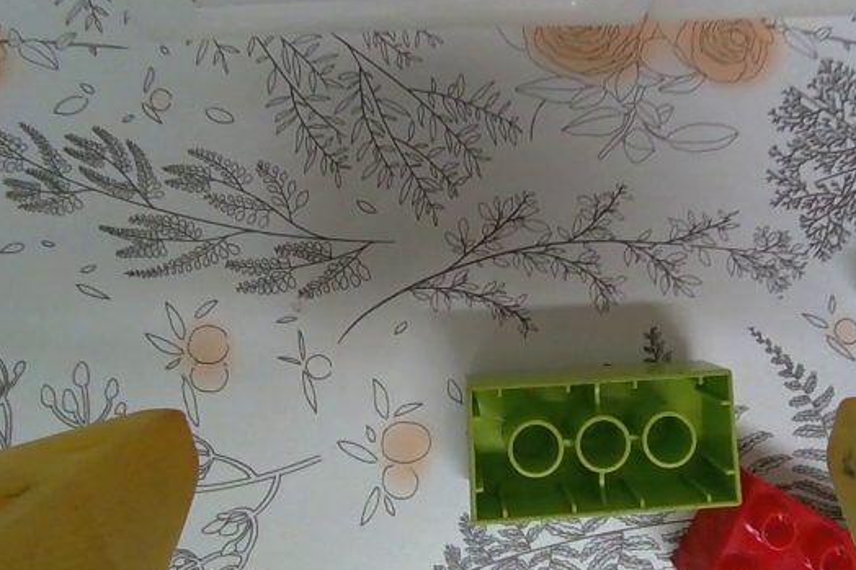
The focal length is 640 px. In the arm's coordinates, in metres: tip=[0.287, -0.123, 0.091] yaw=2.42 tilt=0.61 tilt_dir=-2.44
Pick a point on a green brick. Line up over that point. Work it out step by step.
Green brick: at (608, 440)
Where the gripper would land: (483, 381)
Offset right in the picture ≈ 0.030 m
Offset up in the picture ≈ -0.015 m
Picture right, in the arm's axes = (cos(yaw), sin(yaw)) = (cos(2.42), sin(2.42)) = (-0.751, 0.661)
Picture up, in the arm's axes = (-sin(yaw), cos(yaw)) = (-0.661, -0.751)
Move = offset right × picture right + offset up × picture up = 0.030 × (-0.751, 0.661) + (-0.015) × (-0.661, -0.751) = (-0.013, 0.031) m
Goal = tip + move = (0.287, -0.123) + (-0.013, 0.031) = (0.274, -0.092) m
Length of the move = √((-0.013)² + 0.031²) = 0.034 m
Already lined up (within 0.02 m)? 0.034 ≥ 0.02, so no
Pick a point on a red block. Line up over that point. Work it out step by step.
Red block: at (763, 546)
Where the gripper would land: (483, 381)
Offset right in the picture ≈ 0.068 m
Offset up in the picture ≈ -0.040 m
Picture right, in the arm's axes = (cos(yaw), sin(yaw)) = (cos(2.42), sin(2.42)) = (-0.751, 0.661)
Picture up, in the arm's axes = (-sin(yaw), cos(yaw)) = (-0.661, -0.751)
Move = offset right × picture right + offset up × picture up = 0.068 × (-0.751, 0.661) + (-0.040) × (-0.661, -0.751) = (-0.025, 0.075) m
Goal = tip + move = (0.287, -0.123) + (-0.025, 0.075) = (0.262, -0.048) m
Length of the move = √((-0.025)² + 0.075²) = 0.079 m
Already lined up (within 0.02 m)? 0.079 ≥ 0.02, so no
